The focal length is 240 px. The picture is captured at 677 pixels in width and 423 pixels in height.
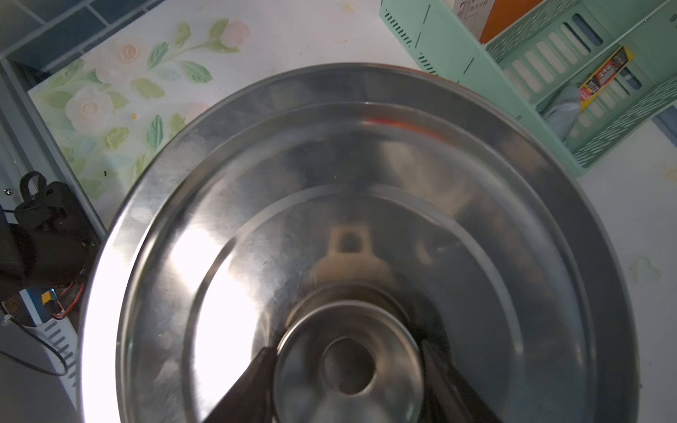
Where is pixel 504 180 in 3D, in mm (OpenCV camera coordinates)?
(79, -17, 115)

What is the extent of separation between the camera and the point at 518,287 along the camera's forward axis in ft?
0.362

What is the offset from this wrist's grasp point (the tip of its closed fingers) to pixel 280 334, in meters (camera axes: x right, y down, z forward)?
(-0.026, -0.005, 0.004)

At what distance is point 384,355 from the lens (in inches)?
3.15

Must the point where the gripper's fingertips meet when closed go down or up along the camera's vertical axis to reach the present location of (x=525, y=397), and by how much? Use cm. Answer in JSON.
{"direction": "down", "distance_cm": 2.3}

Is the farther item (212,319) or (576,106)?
(576,106)

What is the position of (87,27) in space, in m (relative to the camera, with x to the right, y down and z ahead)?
(-0.418, -0.293, 0.391)

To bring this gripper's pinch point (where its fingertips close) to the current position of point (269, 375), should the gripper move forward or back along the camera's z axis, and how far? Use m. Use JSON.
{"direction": "back", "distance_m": 0.019}

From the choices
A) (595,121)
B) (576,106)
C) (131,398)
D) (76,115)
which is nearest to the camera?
(131,398)

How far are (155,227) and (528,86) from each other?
0.469m

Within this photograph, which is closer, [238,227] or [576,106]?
[238,227]

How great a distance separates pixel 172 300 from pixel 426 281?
0.122 metres

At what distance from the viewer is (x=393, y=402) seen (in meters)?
0.073

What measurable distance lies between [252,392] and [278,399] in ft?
0.036

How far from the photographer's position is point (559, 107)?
1.008ft

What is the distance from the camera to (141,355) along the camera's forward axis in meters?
0.110

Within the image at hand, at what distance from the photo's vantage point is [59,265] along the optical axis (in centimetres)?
28.0

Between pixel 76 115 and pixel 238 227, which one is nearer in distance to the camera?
pixel 238 227

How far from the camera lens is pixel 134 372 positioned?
10.8 centimetres

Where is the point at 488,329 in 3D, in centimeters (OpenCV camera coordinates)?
(6.6, 4.7, 10.8)

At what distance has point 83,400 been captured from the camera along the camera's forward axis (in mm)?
103

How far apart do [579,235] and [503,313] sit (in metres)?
0.049

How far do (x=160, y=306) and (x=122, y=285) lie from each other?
2.3 cm

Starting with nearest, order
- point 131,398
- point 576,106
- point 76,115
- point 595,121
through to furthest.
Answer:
1. point 131,398
2. point 576,106
3. point 595,121
4. point 76,115

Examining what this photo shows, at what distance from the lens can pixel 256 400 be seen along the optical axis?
0.067 metres

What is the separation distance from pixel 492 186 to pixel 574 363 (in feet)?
0.266

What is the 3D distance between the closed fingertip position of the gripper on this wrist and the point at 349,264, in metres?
0.035
